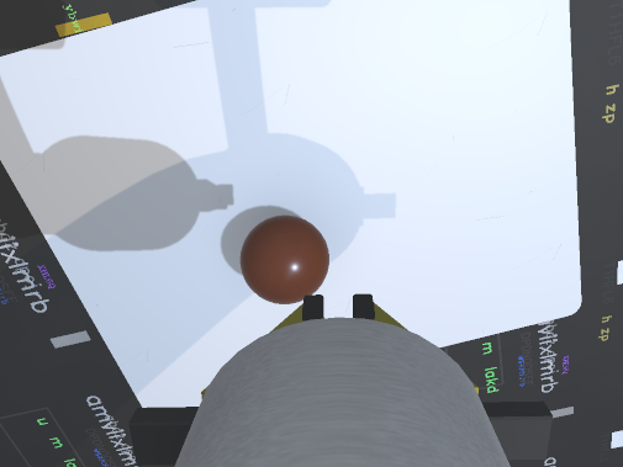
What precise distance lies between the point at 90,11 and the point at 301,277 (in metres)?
0.192

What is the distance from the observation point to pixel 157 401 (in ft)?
1.246

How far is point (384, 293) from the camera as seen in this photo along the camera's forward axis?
343mm

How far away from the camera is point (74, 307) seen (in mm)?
344

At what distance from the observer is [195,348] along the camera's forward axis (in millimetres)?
359

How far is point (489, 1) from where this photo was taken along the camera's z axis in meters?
0.262

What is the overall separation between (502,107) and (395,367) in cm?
25.5

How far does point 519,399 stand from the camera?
0.391 m

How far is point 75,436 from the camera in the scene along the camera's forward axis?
395 mm

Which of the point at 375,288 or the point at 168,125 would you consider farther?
the point at 375,288

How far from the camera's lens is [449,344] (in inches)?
14.30

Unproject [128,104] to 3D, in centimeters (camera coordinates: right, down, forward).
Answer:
(-11.0, -7.8, 28.4)

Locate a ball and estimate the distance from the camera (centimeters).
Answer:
[284,259], 26.9 centimeters

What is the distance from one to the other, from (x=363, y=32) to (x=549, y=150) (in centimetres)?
14.6

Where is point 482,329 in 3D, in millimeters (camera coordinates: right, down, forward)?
(135, 76, 358)

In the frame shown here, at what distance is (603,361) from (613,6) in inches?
10.80
